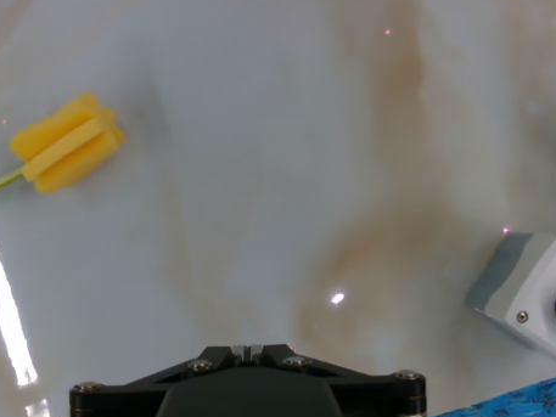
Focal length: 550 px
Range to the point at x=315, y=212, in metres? Around 0.438 m.
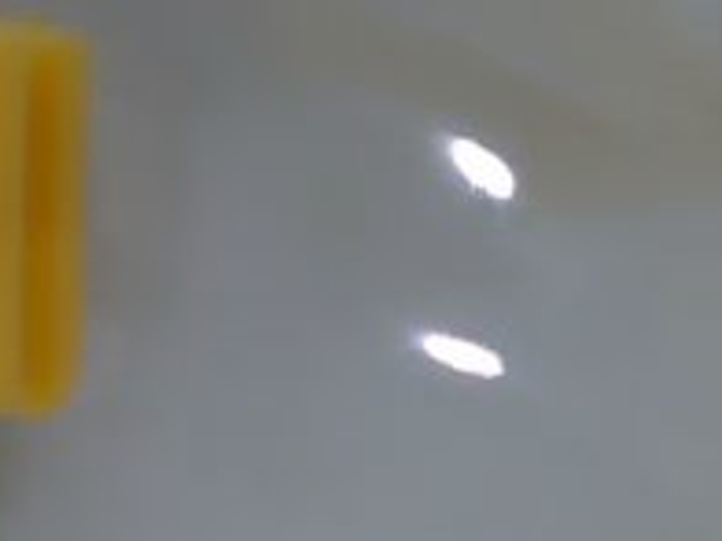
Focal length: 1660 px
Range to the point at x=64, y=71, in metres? Around 0.293 m.
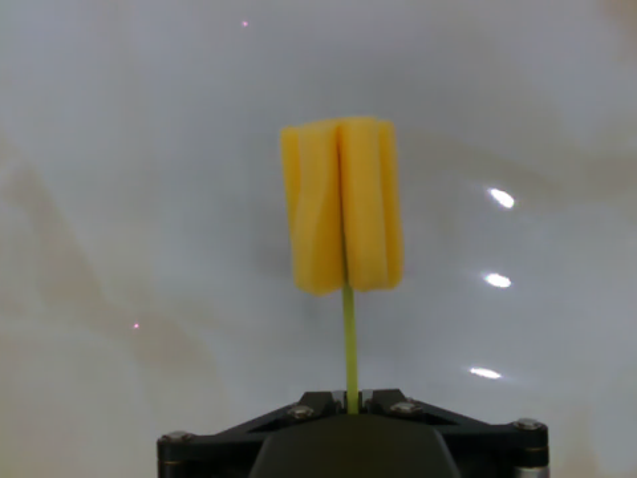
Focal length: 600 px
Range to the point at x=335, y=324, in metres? Around 0.308 m.
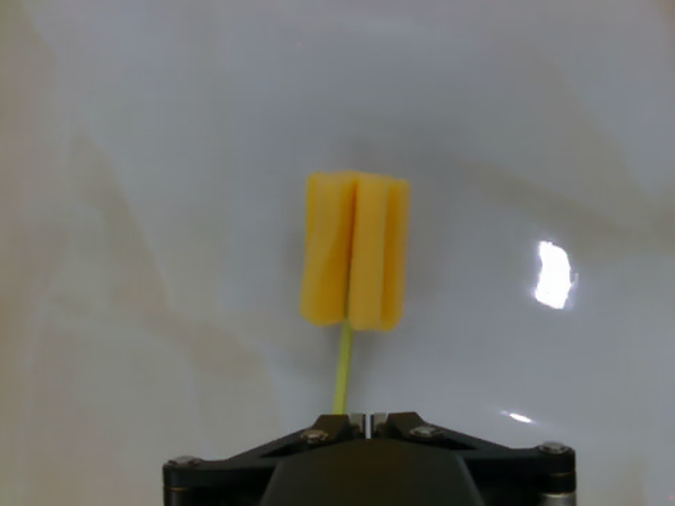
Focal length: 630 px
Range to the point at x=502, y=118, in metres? Around 0.336 m.
